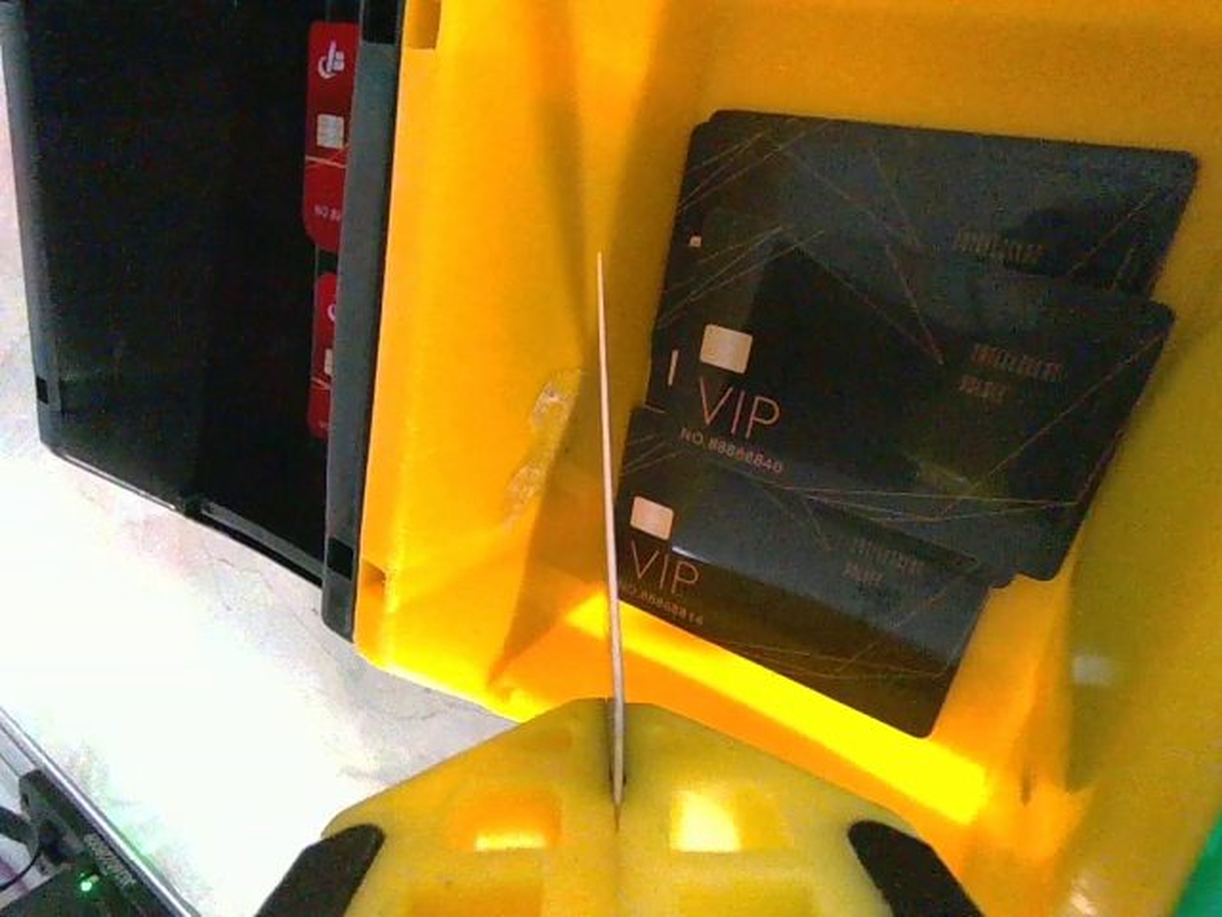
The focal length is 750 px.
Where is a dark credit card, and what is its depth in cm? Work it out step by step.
Position in the image: (944, 402)
Edges: (687, 295), (1112, 449)
Span in the image = √((1112 - 687)² + (449 - 295)²) = 452 px
Actual span ≈ 8.7 cm
Depth = focal length · actual span / span in the image = 750 · 8.7 / 452 = 14.4 cm
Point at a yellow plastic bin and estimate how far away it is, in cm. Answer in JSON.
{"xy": [1062, 784], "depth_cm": 9.7}
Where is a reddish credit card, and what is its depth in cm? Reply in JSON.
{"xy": [333, 39], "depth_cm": 20.1}
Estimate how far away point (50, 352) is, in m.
0.182
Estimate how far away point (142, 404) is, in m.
0.205
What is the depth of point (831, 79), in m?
0.145
